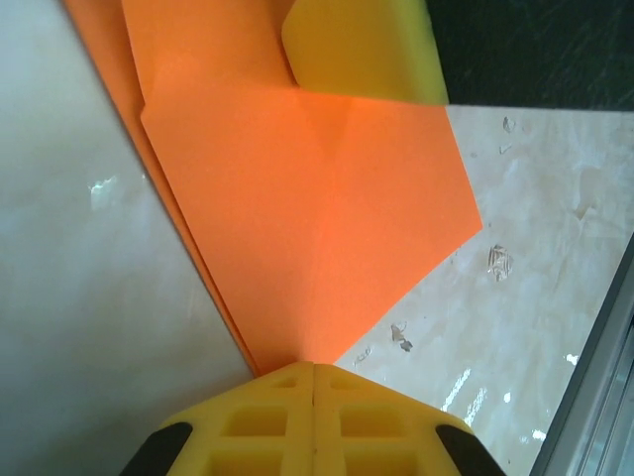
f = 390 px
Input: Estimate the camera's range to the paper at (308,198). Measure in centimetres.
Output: About 9.5 cm
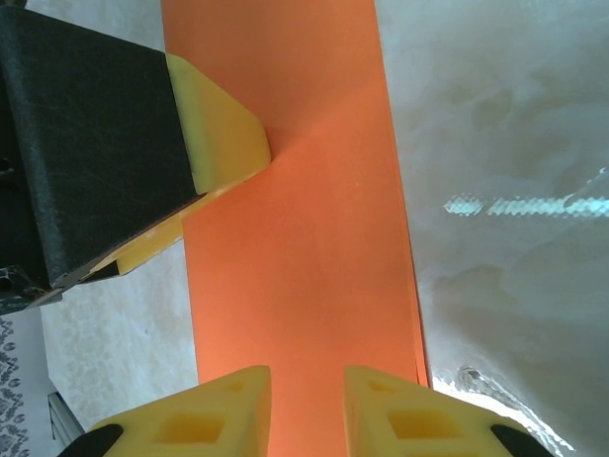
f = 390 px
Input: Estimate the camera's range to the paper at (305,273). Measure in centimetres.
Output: About 14.1 cm
